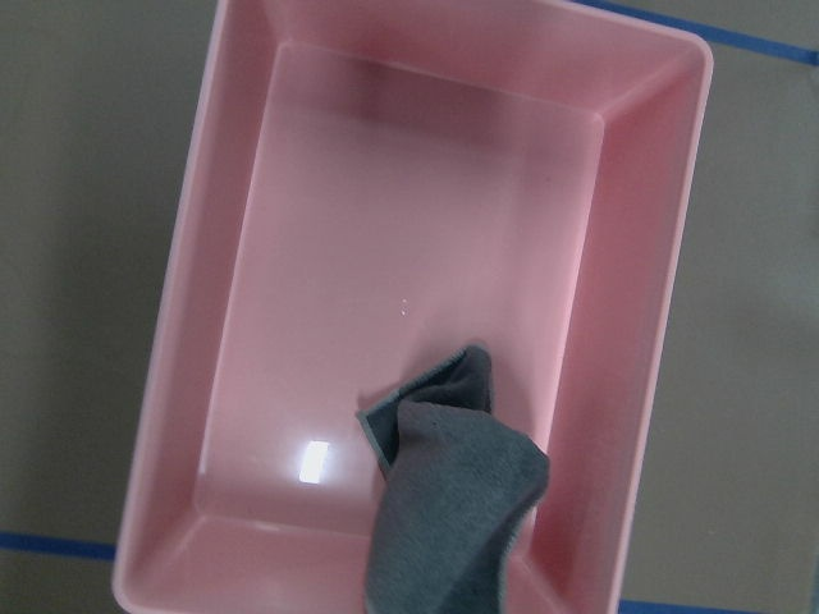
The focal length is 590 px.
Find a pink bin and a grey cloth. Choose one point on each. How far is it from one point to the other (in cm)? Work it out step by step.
Pink bin: pixel (422, 178), depth ≈ 38.6 cm
Grey cloth: pixel (465, 473), depth ≈ 29.8 cm
Offset across the image ≈ 16.9 cm
Depth offset = 38.6 - 29.8 = 8.8 cm
Distance = √(offset across the image² + depth offset²) = √(16.9² + 8.8²) = 19.1 cm
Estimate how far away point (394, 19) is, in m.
0.330
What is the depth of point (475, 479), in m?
0.296
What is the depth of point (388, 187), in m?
0.384
